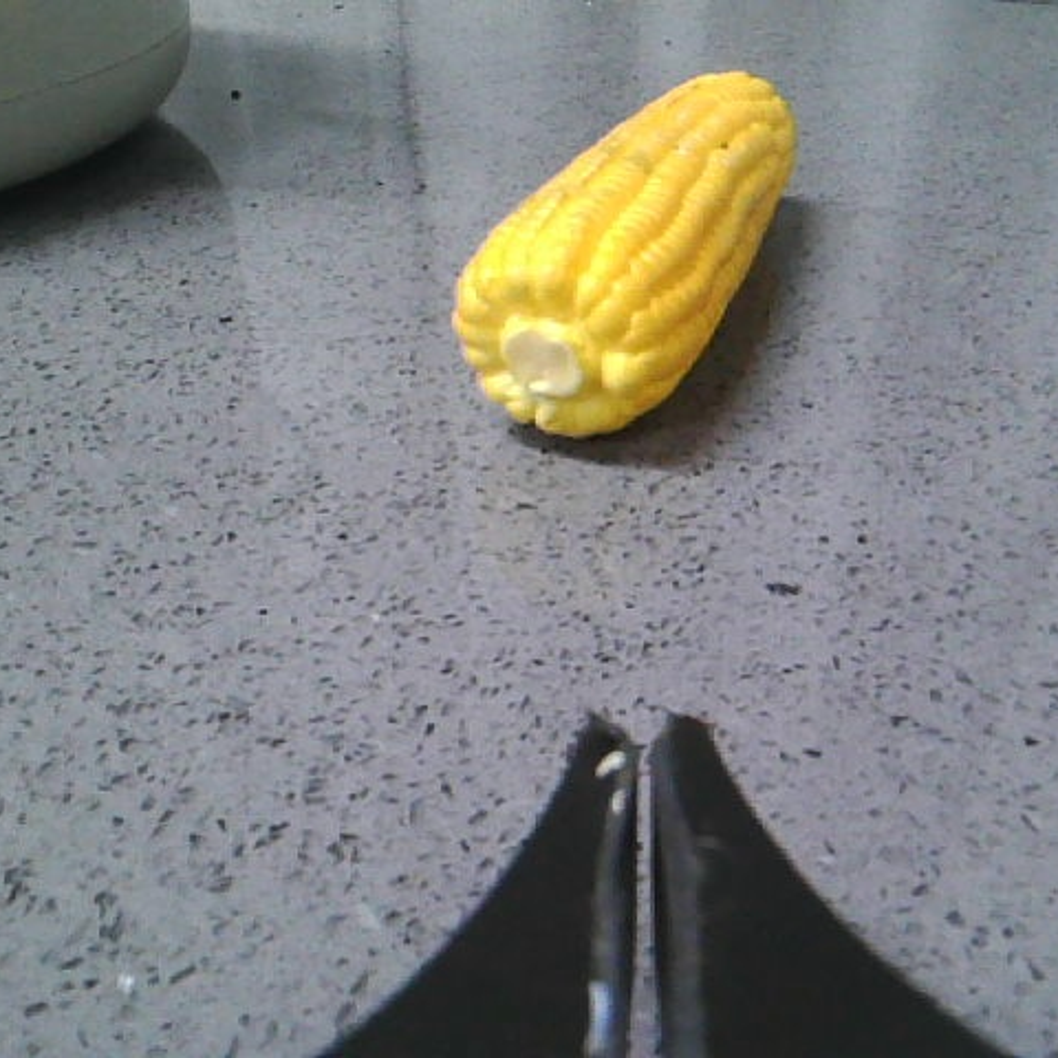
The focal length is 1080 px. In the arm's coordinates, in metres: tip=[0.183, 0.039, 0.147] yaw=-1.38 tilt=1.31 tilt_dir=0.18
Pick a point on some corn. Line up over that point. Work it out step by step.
Corn: at (627, 247)
Spot straight below the gripper: (635, 989)
Offset right in the image ≈ 0.001 m
Offset up in the image ≈ 0.129 m
Image right, in the arm's axes = (cos(yaw), sin(yaw)) = (cos(-1.38), sin(-1.38)) = (0.190, -0.982)
Image up, in the arm's axes = (-sin(yaw), cos(yaw)) = (0.982, 0.190)
Move = offset right × image right + offset up × image up = 0.001 × (0.190, -0.982) + 0.129 × (0.982, 0.190) = (0.127, 0.024) m
Target = tip + move = (0.183, 0.039) + (0.127, 0.024) = (0.310, 0.063) m
Length of the move = √(0.127² + 0.024²) = 0.129 m
Already lined up (within 0.02 m)? 0.129 ≥ 0.02, so no
